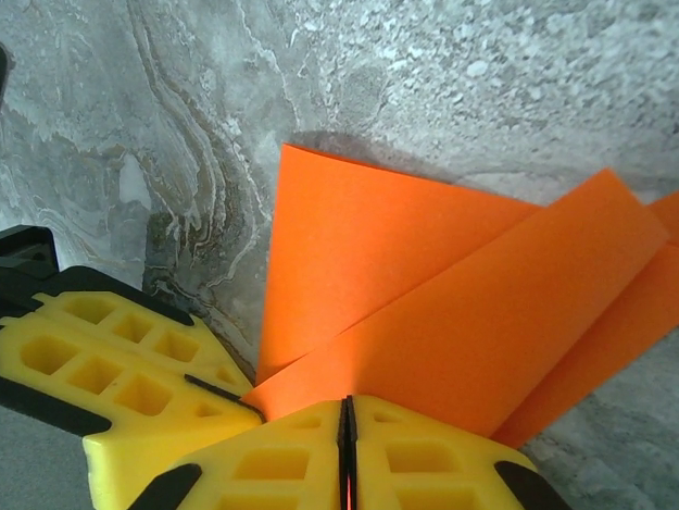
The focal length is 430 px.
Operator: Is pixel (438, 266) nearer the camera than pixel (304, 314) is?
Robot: yes
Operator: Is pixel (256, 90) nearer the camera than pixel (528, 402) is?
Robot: no
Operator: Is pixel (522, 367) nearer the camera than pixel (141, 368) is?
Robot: yes
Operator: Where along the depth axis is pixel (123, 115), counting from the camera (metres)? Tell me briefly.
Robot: It's 0.143 metres away.
